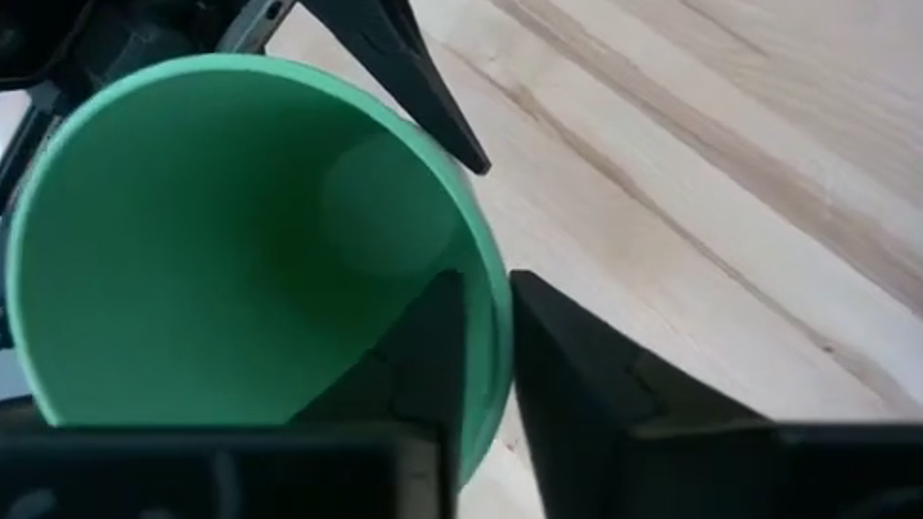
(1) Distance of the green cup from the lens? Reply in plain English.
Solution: The green cup sits about 6.0in away.
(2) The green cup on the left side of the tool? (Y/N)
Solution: Y
